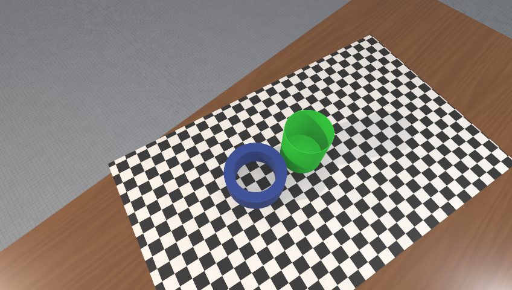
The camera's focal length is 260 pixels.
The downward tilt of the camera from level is 64 degrees.
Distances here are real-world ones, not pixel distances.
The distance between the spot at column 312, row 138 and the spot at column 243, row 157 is 15.0 cm.
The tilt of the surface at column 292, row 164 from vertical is 1 degree.
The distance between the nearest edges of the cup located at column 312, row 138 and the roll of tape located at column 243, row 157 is 0.8 cm.
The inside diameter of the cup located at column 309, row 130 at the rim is 8.2 cm.
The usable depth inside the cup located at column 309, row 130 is 8.8 cm.
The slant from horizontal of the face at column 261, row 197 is 1 degree.
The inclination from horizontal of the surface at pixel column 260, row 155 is 90 degrees.
